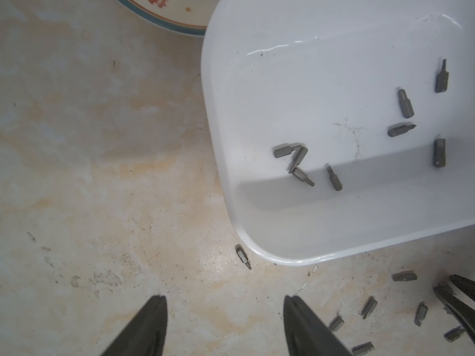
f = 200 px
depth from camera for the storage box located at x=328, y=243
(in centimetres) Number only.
14.5
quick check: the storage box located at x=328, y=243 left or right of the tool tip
right
